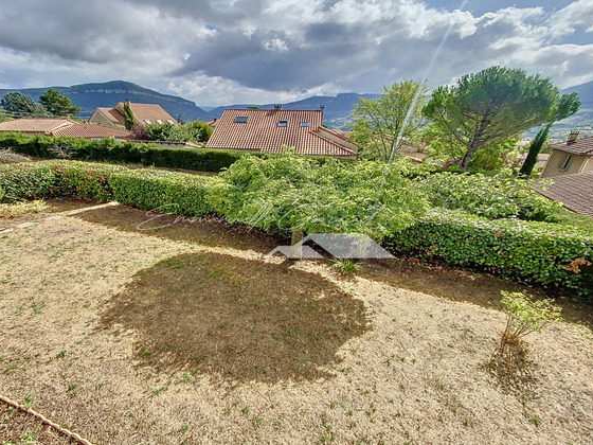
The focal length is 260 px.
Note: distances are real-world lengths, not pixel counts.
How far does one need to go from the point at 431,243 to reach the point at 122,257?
6889mm

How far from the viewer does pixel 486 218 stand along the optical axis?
6491mm

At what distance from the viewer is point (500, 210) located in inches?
279

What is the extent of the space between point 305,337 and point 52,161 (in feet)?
42.7

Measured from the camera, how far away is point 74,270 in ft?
14.8

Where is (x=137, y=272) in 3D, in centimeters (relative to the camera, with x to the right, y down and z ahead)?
(-327, 103, 475)

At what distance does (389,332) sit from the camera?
13.5 ft

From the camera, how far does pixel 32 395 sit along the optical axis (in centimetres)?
233

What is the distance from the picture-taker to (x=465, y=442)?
2777 millimetres

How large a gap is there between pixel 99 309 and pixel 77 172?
7.67m

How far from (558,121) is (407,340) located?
19.4 m

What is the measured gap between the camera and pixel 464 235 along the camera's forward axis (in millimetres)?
5945

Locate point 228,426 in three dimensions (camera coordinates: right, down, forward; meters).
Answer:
(-0.72, 2.06, 2.50)

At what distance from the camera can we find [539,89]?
579 inches

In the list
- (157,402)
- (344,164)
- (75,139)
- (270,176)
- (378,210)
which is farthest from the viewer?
(75,139)

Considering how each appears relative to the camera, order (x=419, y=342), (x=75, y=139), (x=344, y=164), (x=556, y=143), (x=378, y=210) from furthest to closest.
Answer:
1. (x=556, y=143)
2. (x=75, y=139)
3. (x=344, y=164)
4. (x=378, y=210)
5. (x=419, y=342)

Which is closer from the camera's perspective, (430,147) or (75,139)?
(75,139)

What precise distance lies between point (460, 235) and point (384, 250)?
1478 millimetres

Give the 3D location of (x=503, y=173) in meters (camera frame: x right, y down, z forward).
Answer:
(5.71, -1.40, 8.33)

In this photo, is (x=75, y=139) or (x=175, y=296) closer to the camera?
(x=175, y=296)

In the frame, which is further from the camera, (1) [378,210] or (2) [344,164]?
(2) [344,164]

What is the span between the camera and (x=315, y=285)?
511cm

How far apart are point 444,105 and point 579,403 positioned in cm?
1619
